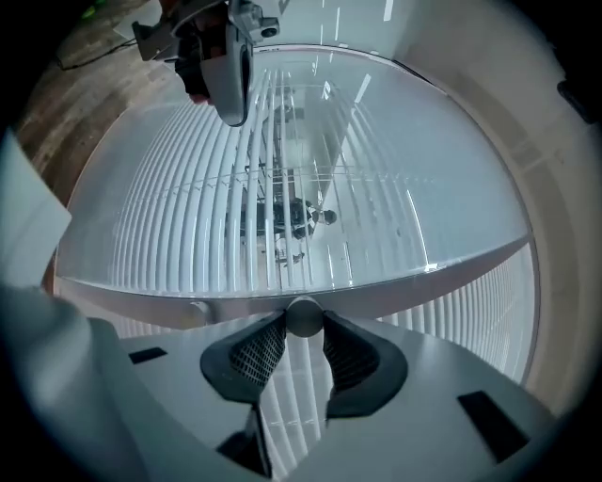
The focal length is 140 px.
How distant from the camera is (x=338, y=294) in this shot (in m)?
0.12

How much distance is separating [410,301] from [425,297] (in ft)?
0.08

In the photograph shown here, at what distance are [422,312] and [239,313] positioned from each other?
18.7 centimetres

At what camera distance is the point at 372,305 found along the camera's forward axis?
118 mm

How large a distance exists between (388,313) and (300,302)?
0.284ft

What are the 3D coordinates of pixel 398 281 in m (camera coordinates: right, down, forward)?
(0.098, 0.042, 0.125)

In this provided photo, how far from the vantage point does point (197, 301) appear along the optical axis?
0.363 ft

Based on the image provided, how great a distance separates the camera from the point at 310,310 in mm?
111

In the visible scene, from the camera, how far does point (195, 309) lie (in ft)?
0.34

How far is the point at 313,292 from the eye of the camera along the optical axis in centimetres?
12.3

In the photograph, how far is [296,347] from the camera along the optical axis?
0.11 metres

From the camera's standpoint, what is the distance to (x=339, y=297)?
4.71 inches

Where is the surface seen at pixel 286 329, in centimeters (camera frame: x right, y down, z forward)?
(-1.3, 7.6, 10.8)

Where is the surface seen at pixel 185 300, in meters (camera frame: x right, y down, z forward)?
(-0.112, 0.059, 0.108)

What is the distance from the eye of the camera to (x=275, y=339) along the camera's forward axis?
90 mm

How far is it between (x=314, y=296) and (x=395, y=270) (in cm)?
10.1
